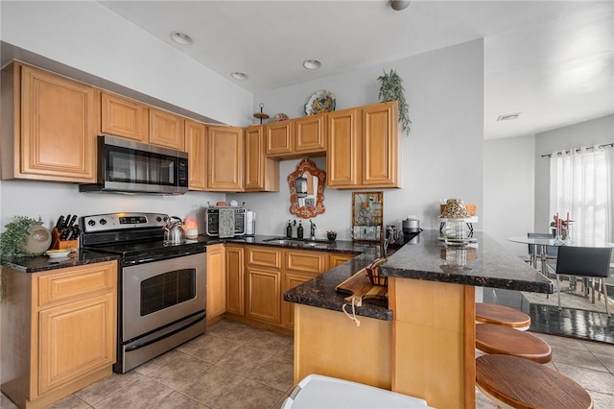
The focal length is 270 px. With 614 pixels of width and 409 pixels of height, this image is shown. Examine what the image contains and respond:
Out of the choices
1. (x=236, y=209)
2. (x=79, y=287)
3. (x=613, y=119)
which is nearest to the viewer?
(x=79, y=287)

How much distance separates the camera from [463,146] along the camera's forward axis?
256 centimetres

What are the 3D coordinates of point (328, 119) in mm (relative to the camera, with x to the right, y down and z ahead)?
(226, -888, 2842)

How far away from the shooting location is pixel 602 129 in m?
4.39

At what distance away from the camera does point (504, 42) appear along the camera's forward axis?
2537mm

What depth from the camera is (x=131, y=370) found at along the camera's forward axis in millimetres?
2141

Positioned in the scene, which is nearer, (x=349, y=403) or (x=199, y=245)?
(x=349, y=403)

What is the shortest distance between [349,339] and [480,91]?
8.38ft

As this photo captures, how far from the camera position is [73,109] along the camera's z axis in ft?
6.89

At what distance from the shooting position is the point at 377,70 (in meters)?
2.95

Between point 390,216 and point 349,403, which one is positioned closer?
point 349,403

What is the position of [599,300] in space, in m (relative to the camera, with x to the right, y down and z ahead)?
(3.89, 1.29, 3.62)

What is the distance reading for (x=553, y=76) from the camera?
3.17m

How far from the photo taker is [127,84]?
2.32 m

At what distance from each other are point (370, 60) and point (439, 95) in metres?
0.80

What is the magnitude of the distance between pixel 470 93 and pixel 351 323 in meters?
2.50

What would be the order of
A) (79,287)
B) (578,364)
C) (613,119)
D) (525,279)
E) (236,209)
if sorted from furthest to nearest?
1. (613,119)
2. (236,209)
3. (578,364)
4. (79,287)
5. (525,279)

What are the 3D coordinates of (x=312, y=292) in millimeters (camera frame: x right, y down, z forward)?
(22, 367, 1137)

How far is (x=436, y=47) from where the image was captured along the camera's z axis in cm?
265

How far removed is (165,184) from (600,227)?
6292 mm

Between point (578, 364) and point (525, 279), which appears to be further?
point (578, 364)

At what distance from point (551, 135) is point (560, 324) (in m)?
4.02

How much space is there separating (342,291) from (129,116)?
2.51m
